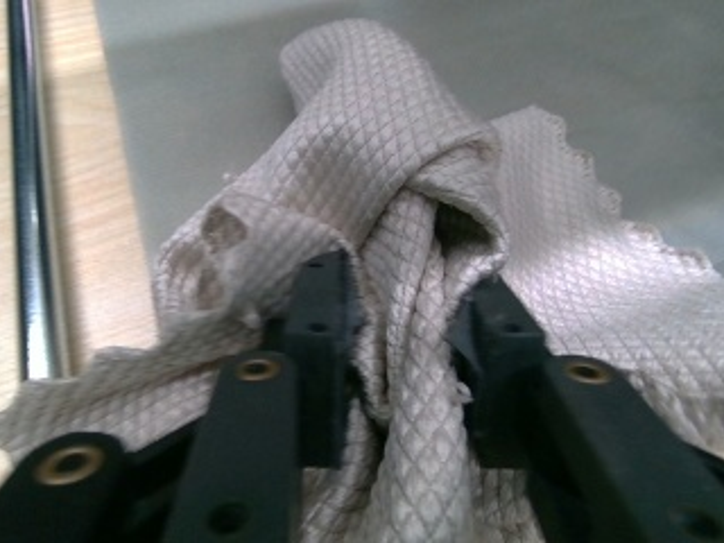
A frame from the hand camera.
### Depth check: which is nearer the camera, the upright metal rail at (x=32, y=191) or the spot at (x=324, y=193)?
The spot at (x=324, y=193)

### Depth check: which is nearer the camera, the spot at (x=200, y=123) or the spot at (x=440, y=358)?
The spot at (x=440, y=358)

### Depth check: which is nearer the camera, the spot at (x=41, y=202) or the spot at (x=455, y=157)?
The spot at (x=455, y=157)

